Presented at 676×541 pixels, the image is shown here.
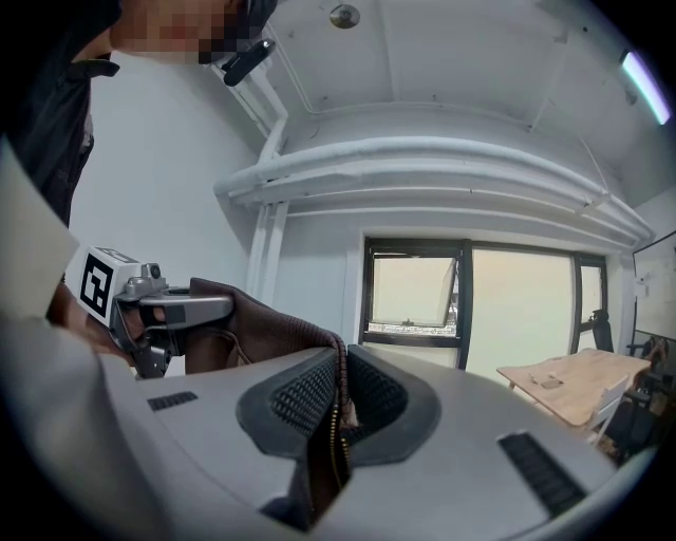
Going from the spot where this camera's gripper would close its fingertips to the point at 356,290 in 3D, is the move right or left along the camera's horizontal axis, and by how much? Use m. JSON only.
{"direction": "right", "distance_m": 0.126}

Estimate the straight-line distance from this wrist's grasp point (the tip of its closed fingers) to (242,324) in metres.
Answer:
0.105

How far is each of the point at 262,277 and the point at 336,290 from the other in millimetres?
593

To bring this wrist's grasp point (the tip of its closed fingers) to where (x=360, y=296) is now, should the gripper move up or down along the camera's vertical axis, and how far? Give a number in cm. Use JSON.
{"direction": "down", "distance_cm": 17.2}

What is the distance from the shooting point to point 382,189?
1104 millimetres

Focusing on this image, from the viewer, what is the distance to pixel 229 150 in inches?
43.94

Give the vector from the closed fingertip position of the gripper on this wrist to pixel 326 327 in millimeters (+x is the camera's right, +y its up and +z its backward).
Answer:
(-98, -394, -1096)

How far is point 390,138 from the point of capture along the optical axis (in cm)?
67.2

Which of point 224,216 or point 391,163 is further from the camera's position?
point 224,216

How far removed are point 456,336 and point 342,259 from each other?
1199 mm

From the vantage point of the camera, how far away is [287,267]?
54.37 inches

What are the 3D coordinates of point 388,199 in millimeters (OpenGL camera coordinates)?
(387, 572, -1204)

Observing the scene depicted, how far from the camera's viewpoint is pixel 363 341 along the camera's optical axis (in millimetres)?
1364

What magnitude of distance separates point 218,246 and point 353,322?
129.0cm

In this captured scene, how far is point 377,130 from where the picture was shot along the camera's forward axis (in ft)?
3.914

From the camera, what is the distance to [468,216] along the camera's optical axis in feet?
3.288

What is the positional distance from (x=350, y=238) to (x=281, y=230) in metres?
0.557

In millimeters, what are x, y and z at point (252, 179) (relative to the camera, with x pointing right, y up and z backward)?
(-614, 637, -952)

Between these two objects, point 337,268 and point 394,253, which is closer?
point 337,268

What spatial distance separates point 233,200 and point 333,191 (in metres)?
0.952

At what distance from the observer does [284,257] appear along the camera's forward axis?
4.616 feet

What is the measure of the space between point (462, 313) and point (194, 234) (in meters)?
2.252

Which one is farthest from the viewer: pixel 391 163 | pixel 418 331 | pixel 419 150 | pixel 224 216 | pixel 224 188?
pixel 418 331

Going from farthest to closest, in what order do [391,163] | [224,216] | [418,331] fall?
[418,331] > [224,216] > [391,163]

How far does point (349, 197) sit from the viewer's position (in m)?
1.249

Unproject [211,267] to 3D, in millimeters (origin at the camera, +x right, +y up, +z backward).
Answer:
(-1068, 16, -1118)

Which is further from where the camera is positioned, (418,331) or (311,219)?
(418,331)
